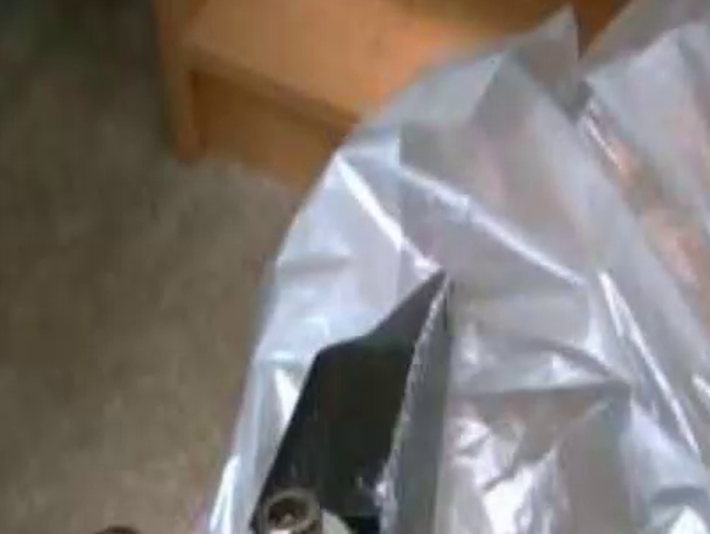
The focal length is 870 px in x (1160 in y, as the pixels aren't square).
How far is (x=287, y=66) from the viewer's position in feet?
1.484

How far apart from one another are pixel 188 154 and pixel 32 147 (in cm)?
8.1

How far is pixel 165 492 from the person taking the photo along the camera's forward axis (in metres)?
0.419

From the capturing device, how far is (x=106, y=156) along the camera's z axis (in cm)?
50.8

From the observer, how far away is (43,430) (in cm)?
43.4

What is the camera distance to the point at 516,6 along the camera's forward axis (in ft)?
1.577

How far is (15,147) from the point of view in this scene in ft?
1.670

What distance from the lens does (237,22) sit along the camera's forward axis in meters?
0.466

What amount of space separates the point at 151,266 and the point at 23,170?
0.083 meters

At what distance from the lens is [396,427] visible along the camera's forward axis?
9.5 cm

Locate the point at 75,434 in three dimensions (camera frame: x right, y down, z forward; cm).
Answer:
(-12.7, 5.9, 43.3)

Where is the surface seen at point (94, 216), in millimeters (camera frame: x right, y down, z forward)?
(-133, -19, 491)

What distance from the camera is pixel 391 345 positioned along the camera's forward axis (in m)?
0.108

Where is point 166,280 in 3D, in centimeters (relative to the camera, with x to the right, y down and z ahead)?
(-9.4, 0.5, 47.3)

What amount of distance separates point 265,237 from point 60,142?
4.72 inches
